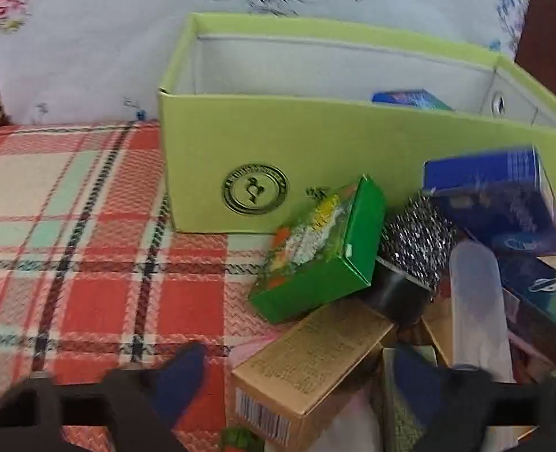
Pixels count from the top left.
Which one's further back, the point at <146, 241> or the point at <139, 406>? point at <146, 241>
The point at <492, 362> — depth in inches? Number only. 6.2
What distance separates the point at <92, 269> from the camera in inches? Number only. 8.5
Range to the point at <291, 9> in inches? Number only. 12.0
